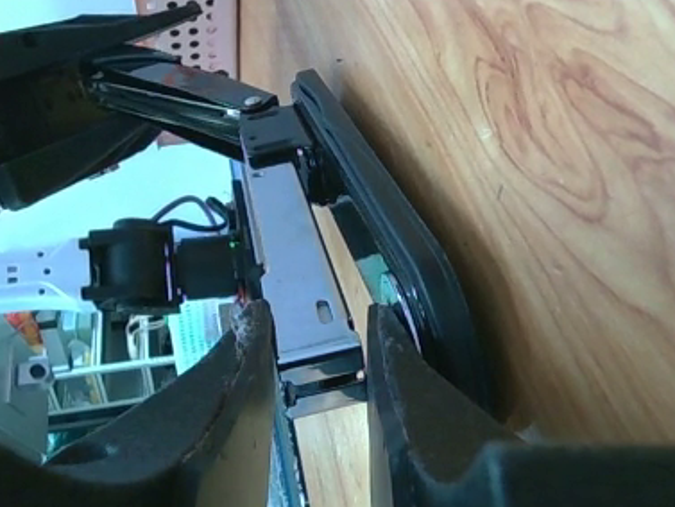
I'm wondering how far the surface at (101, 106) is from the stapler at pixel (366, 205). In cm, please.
roughly 21.4cm
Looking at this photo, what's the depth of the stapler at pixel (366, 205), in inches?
6.6in, roughly.
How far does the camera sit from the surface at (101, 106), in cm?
Roughly 33.5cm from the viewpoint.
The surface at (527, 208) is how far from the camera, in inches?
4.4in or so.
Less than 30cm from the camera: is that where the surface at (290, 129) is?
Yep
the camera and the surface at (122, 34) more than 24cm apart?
Yep
